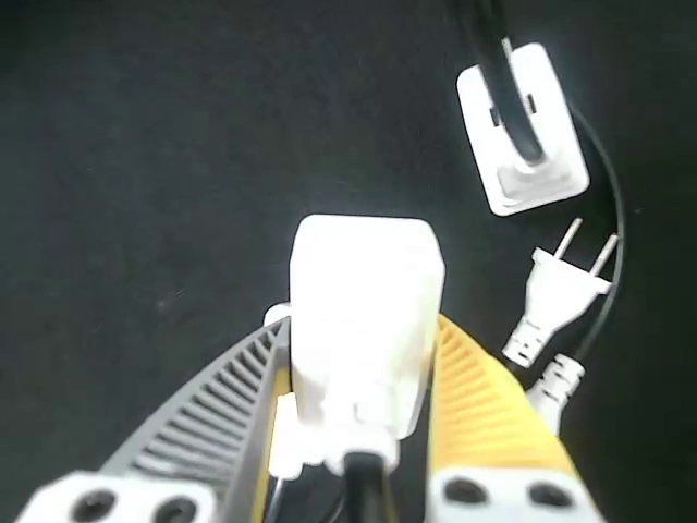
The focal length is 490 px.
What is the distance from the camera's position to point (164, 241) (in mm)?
182

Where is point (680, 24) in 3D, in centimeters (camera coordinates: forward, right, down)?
(16.0, 11.2, -7.5)

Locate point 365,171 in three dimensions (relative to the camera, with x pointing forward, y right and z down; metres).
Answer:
(0.173, 0.010, -0.029)

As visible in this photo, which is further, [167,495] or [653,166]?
[653,166]

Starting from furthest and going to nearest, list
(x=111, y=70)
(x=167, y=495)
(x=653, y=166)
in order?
(x=111, y=70)
(x=653, y=166)
(x=167, y=495)

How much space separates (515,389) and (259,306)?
0.101m

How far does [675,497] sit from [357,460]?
0.140 m

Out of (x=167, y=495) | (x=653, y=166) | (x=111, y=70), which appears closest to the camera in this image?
(x=167, y=495)

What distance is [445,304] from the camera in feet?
0.560

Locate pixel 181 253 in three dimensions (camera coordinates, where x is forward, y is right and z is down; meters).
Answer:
(0.181, -0.057, -0.001)

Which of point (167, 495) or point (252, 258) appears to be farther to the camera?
point (252, 258)

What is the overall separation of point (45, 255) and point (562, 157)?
183mm

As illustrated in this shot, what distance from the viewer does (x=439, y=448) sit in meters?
0.085

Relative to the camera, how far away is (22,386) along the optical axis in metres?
0.190

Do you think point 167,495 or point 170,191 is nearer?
point 167,495

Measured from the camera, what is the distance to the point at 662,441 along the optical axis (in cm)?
16.4

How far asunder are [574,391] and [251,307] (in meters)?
0.114

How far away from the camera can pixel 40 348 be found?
189 mm

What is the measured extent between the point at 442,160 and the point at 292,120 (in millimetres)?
54

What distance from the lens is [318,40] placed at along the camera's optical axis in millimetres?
174

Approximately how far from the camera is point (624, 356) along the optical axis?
6.46 inches

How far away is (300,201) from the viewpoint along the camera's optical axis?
176 mm
